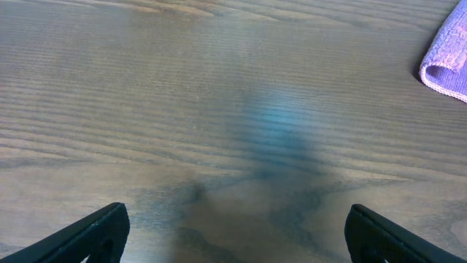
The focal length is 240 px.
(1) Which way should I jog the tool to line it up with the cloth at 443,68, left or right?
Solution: right
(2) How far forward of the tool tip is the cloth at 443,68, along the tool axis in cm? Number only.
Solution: 17.5
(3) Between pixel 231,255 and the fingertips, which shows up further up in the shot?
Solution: the fingertips
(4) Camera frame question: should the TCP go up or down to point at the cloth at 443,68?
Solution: up
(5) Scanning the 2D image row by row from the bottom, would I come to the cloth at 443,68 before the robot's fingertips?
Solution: no
